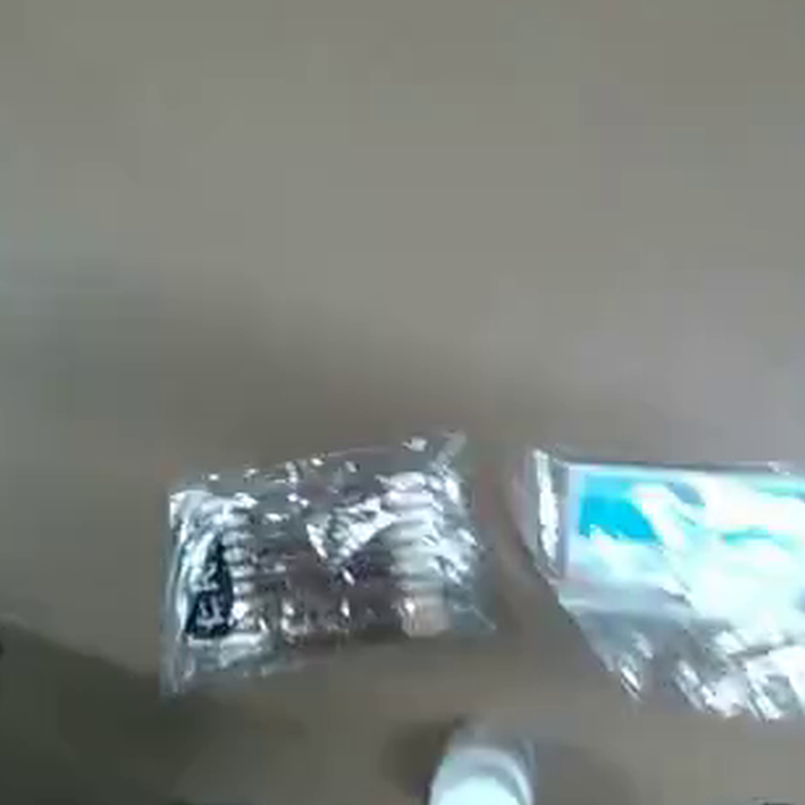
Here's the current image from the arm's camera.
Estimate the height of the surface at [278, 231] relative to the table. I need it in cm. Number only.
0.0
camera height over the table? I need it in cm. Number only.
36.0
